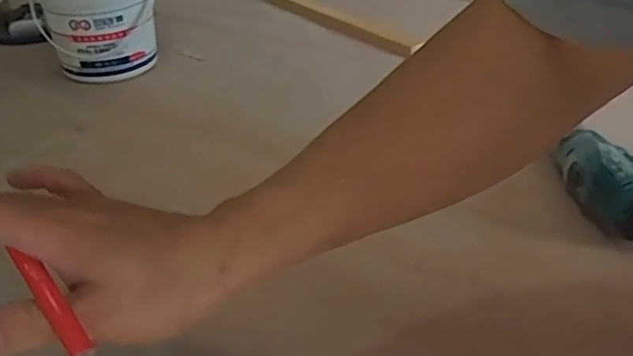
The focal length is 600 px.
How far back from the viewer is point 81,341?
268 mm

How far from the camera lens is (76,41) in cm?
77.3

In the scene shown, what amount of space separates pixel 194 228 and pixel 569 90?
0.212 m

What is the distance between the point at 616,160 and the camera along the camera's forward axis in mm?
547

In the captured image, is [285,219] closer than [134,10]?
Yes

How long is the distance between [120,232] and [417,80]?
7.16 inches

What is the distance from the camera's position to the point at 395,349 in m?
0.446

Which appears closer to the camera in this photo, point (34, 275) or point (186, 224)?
point (34, 275)

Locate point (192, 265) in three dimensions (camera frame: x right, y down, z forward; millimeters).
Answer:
(-63, 44, 302)

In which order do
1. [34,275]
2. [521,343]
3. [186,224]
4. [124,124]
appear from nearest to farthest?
[34,275]
[186,224]
[521,343]
[124,124]

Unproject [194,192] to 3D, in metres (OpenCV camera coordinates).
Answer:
(-0.139, 0.017, 0.682)

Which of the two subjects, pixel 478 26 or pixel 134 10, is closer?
pixel 478 26

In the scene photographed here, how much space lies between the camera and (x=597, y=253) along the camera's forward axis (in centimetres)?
52.2

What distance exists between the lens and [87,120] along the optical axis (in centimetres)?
71.8

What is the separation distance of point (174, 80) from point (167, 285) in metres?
0.574

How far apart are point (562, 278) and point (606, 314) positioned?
46mm

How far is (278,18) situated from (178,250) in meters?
0.774

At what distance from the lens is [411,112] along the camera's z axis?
0.329 m

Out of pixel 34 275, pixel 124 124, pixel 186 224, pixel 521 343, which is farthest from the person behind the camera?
pixel 124 124

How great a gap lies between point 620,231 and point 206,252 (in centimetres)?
38.1

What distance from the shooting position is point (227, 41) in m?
0.931

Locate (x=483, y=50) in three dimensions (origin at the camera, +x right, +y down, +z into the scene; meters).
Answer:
(0.091, -0.070, 0.326)

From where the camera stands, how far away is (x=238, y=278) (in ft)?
1.028
